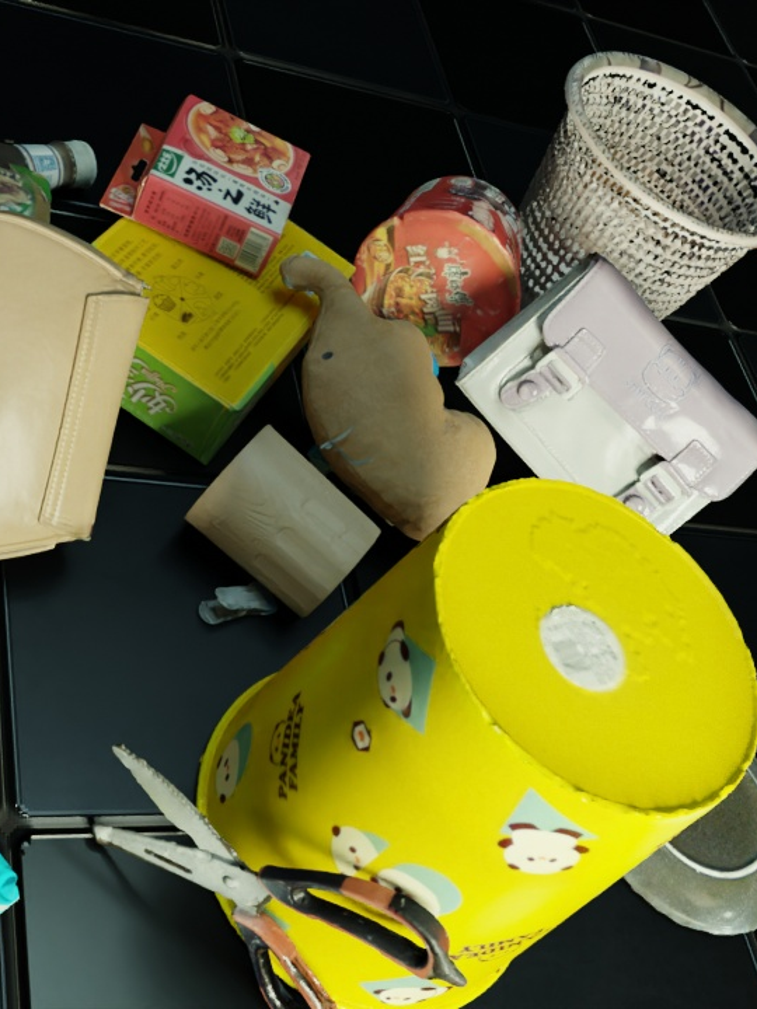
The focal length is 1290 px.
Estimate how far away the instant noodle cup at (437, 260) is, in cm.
105.4
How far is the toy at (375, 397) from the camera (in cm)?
91.3
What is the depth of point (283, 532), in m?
0.82
